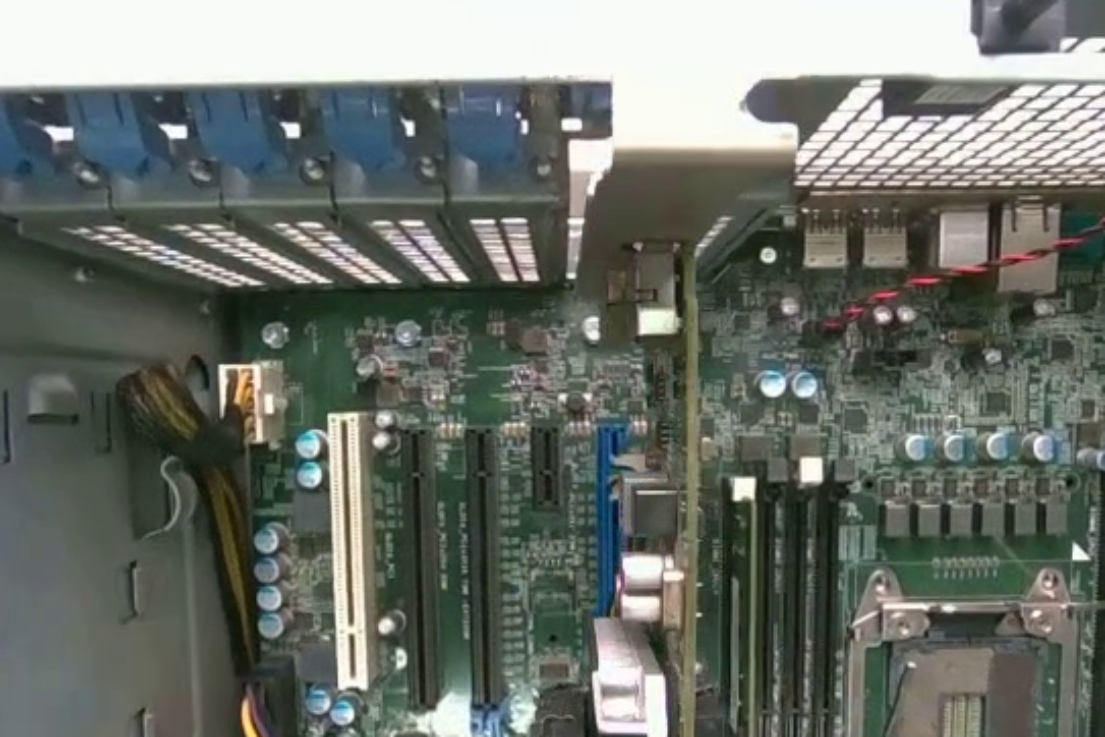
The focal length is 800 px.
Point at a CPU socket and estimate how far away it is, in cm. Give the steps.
Position in the image: (959, 707)
Endpoints: (846, 696), (1074, 701)
Size in the image = √((1074 - 846)² + (701 - 696)²) = 228 px
True size ≈ 7.6 cm
Distance from the camera = focal length · true size / size in the image = 800 · 7.6 / 228 = 26.7 cm
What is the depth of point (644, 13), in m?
0.100
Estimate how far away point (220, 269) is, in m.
0.204
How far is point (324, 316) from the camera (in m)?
0.248
